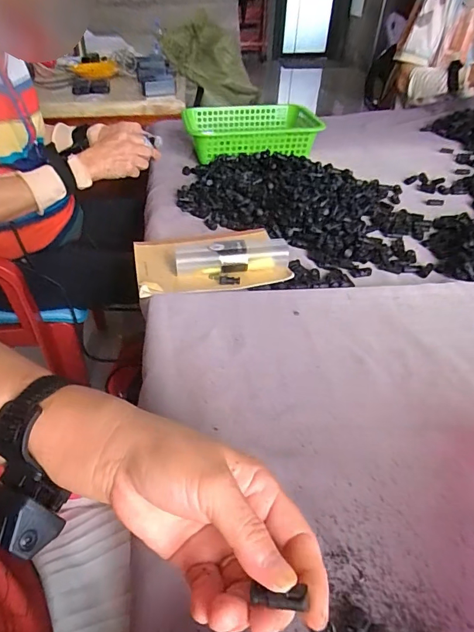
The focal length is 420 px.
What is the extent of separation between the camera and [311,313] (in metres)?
0.528

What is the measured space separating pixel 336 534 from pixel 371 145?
104.6cm

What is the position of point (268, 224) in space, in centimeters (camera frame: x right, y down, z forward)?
(4.9, -14.9, 71.0)

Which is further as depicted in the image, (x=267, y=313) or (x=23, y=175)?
(x=23, y=175)

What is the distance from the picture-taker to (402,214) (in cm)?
79.2

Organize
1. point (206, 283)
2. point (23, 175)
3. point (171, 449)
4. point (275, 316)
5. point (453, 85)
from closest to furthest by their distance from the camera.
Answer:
1. point (171, 449)
2. point (275, 316)
3. point (206, 283)
4. point (23, 175)
5. point (453, 85)

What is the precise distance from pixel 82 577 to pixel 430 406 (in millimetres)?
354

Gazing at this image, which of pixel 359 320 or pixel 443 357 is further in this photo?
pixel 359 320

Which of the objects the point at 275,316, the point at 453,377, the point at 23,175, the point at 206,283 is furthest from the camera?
the point at 23,175

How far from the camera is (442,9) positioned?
4.069 feet

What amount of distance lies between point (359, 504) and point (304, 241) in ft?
1.438

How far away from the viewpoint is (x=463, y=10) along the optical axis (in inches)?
48.15

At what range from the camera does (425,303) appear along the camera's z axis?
554 mm

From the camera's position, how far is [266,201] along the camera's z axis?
767mm

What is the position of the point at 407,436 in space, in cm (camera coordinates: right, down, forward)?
(15.1, 10.9, 39.1)

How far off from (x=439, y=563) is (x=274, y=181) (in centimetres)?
67.6

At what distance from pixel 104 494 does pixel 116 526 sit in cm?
18.5

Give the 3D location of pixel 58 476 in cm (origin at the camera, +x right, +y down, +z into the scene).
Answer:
(-11.2, 10.1, 24.9)

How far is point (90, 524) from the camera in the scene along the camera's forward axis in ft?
1.289

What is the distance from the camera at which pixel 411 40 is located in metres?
1.245

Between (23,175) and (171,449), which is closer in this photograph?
(171,449)

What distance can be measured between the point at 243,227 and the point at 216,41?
1827mm

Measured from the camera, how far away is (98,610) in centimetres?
32.8
